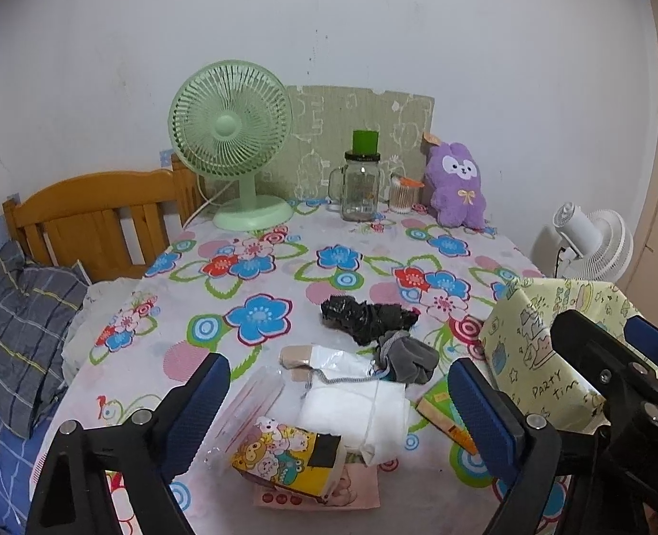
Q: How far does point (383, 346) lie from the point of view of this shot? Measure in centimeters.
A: 27.0 cm.
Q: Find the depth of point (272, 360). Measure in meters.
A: 0.289 m.
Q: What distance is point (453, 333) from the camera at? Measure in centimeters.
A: 32.6 cm.
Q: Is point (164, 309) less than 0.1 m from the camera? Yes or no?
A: No.
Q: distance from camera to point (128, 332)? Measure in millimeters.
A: 306 mm.
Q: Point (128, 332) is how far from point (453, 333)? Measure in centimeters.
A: 40.9 cm.
